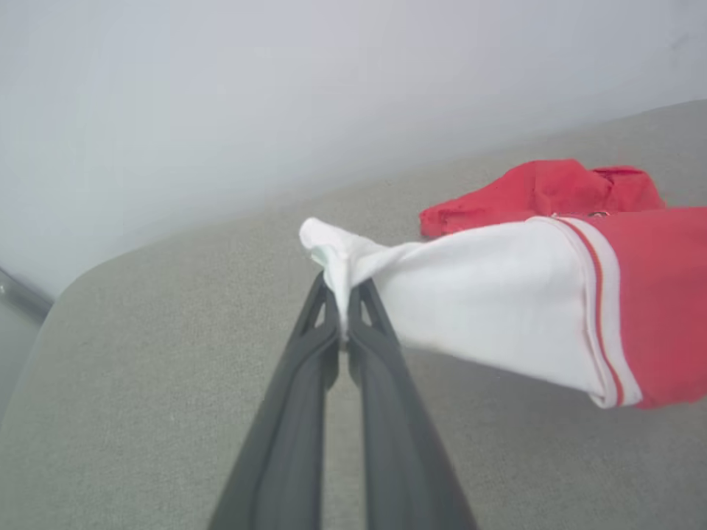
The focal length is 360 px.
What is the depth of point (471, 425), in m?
0.268
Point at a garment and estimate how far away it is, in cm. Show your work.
Position in the image: (546, 186)
Opposite edges: (433, 206), (650, 177)
Span in pixels = sqrt((650 - 433)^2 + (206 - 177)^2) = 219 px
True span: about 23.3 cm
Distance = focal length * true span / span in pixels = 360 * 23.3 / 219 = 38.3 cm
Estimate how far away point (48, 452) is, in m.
0.311
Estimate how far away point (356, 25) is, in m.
0.520
